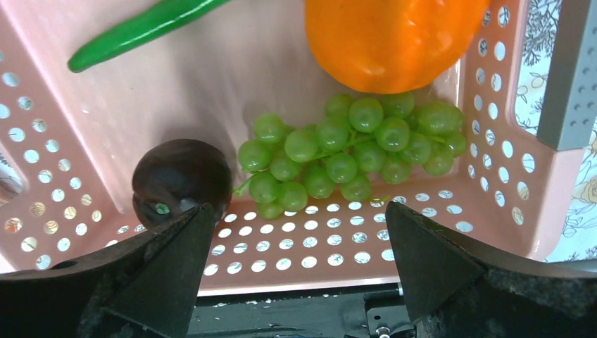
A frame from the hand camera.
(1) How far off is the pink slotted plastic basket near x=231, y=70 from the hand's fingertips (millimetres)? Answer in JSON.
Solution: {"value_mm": 103}
